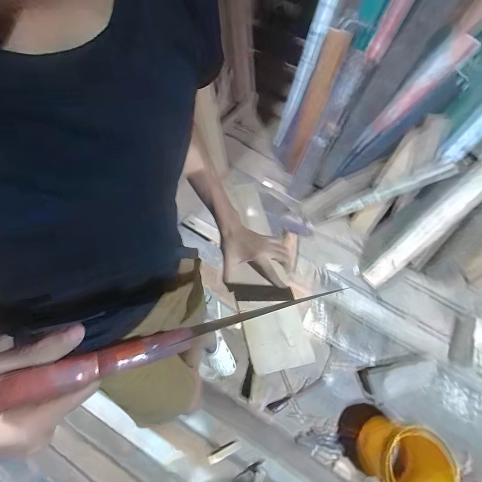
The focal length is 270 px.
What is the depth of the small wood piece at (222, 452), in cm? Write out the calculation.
Endpoints: (208, 460), (240, 442)
Physical span ≈ 13.7 cm
Span in the image = √((240 - 208)² + (460 - 442)²) = 37 px
Depth = focal length · physical span / span in the image = 270 · 13.7 / 37 = 100.0 cm
